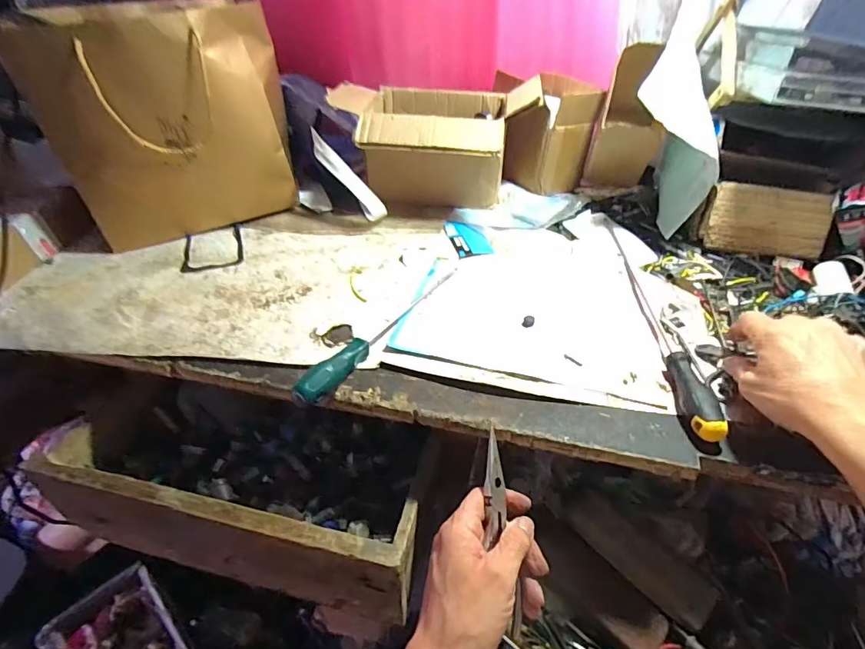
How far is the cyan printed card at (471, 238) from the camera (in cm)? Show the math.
Opposite edges: (444, 224), (493, 252)
True size across the line of sight: about 8.5 cm
Apparent size = sqrt((493 - 444)^2 + (252 - 224)^2) = 56 px
Focal length: about 460 px
Distance = focal length * true size / apparent size = 460 * 8.5 / 56 = 69.8 cm
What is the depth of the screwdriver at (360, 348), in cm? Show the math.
Opposite edges: (314, 404), (454, 267)
True size across the line of sight: about 21.8 cm
Apparent size = sqrt((454 - 314)^2 + (404 - 267)^2) = 196 px
Distance = focal length * true size / apparent size = 460 * 21.8 / 196 = 51.2 cm
